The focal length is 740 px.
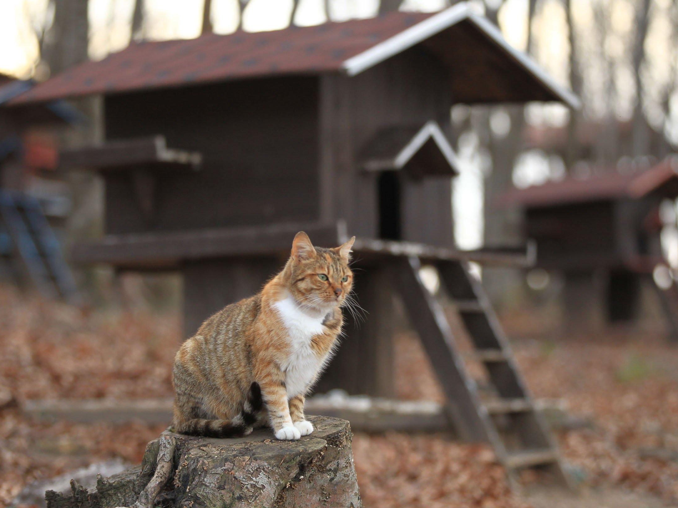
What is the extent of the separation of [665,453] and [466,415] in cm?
242

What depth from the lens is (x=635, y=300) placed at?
17.0 m

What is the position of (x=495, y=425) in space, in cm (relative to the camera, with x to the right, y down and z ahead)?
(168, 184, 799)

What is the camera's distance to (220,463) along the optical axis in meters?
3.34

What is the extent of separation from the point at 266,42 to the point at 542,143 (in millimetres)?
18002

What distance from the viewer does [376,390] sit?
26.2 feet

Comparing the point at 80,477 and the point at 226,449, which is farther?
the point at 80,477

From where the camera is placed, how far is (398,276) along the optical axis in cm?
759

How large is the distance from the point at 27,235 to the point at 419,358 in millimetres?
8358

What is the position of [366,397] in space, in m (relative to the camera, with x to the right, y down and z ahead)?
(0.29, 1.54, 7.95)

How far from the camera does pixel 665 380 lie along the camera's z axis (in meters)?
11.4

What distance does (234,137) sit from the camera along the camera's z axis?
7224 millimetres

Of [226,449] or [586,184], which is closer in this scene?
[226,449]

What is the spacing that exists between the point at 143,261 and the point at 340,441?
4.71 meters

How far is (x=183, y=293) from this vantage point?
7.71 meters

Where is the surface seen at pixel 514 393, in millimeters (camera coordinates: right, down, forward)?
(1788, 1425, 7595)

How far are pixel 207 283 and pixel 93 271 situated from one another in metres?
9.43

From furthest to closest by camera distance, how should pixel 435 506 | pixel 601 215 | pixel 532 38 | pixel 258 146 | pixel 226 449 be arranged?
pixel 532 38, pixel 601 215, pixel 258 146, pixel 435 506, pixel 226 449

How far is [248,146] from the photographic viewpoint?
716 cm

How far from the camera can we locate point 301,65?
600 cm

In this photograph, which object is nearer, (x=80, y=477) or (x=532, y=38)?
(x=80, y=477)

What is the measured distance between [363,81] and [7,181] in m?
10.1

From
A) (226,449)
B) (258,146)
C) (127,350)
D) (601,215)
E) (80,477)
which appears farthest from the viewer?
(601,215)
